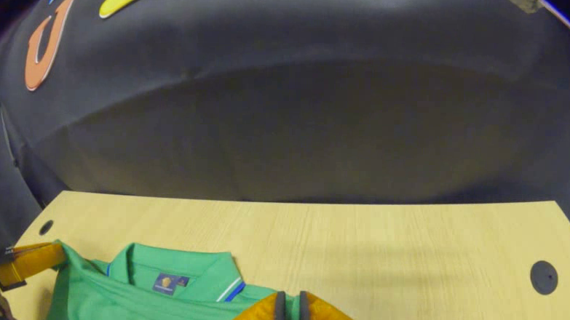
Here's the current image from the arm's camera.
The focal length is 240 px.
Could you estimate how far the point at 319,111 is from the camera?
approximately 8.6 in
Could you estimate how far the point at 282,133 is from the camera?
approximately 9.4 in
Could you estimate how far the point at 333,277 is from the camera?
approximately 7.1 in
